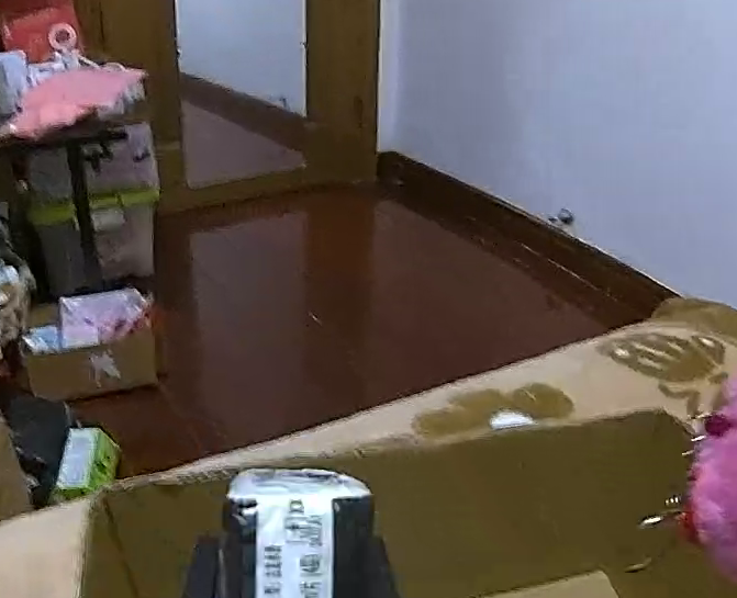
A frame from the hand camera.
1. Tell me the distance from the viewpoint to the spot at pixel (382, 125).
~2.258 m
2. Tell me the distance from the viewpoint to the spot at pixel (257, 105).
~1.988 m
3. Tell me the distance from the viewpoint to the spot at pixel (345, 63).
~2.031 m
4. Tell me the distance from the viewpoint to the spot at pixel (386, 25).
~2.098 m
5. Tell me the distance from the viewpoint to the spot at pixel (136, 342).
~1.122 m
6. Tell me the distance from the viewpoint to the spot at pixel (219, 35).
~1.827 m
